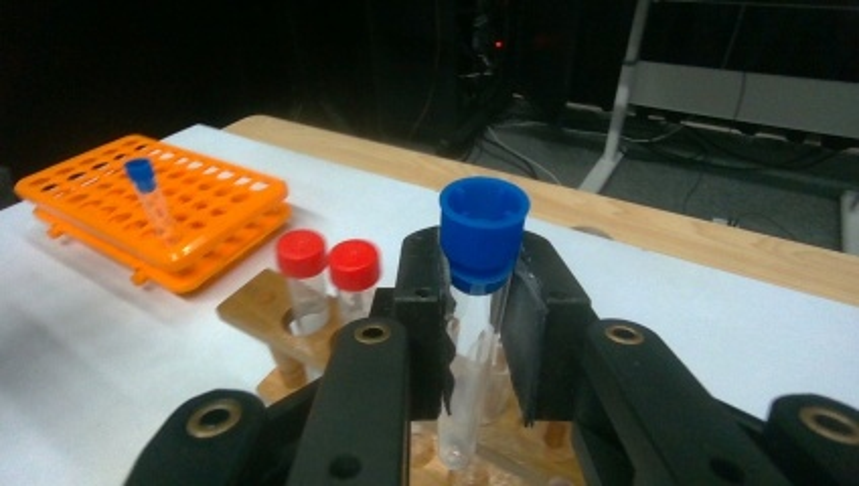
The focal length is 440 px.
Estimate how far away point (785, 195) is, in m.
1.487
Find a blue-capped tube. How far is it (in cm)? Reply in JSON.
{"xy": [485, 203], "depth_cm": 7.1}
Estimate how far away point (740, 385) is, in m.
0.265
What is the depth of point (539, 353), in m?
0.076
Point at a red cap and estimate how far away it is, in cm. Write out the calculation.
Pixel: (353, 270)
Edge pixels: (331, 265), (377, 265)
Apparent span = 377 - 331 = 46 px
True span ~ 1.8 cm
Distance = focal length * true span / apparent span = 440 * 1.8 / 46 = 17.2 cm
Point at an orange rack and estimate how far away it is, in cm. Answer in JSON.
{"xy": [227, 207], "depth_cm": 36.4}
